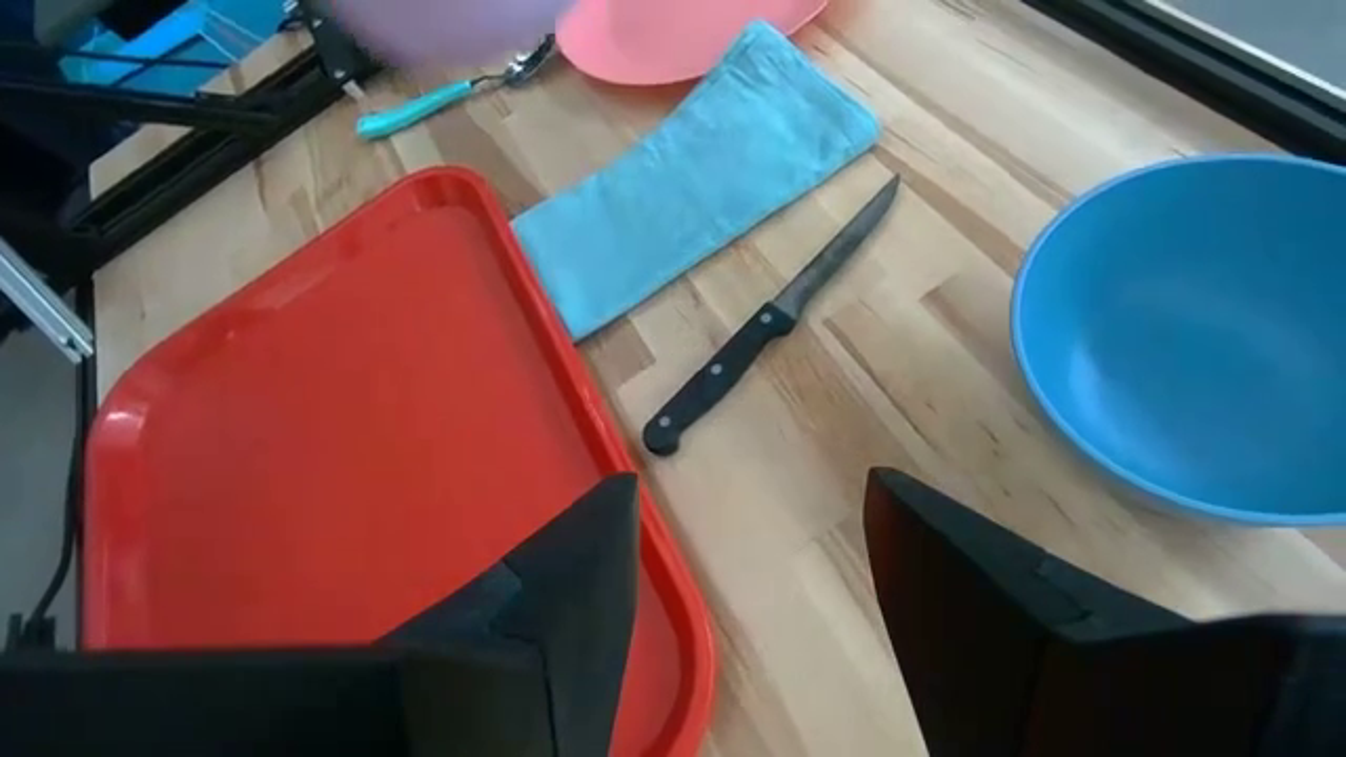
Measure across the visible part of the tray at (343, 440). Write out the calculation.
Physical size ~ 35.3 cm
Edges: (82, 618), (548, 304)
Size in the image = sqrt((548 - 82)**2 + (618 - 304)**2) = 562 px
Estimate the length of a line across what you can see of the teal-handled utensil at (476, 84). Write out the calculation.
Physical size ~ 18.1 cm
Edges: (358, 135), (551, 53)
Size in the image = sqrt((551 - 358)**2 + (135 - 53)**2) = 210 px
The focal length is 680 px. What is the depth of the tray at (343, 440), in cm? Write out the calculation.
Depth = focal length * physical size / size in the image = 680 * 35.3 / 562 = 42.7 cm
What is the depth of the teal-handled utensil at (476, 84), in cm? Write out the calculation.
Depth = focal length * physical size / size in the image = 680 * 18.1 / 210 = 58.6 cm
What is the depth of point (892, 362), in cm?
35.2
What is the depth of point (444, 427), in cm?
42.3
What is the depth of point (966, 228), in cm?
37.2
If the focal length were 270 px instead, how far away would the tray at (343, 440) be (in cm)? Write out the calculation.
Depth = focal length * physical size / size in the image = 270 * 35.3 / 562 = 17.0 cm
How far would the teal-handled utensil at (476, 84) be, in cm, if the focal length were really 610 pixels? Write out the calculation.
Depth = focal length * physical size / size in the image = 610 * 18.1 / 210 = 52.6 cm
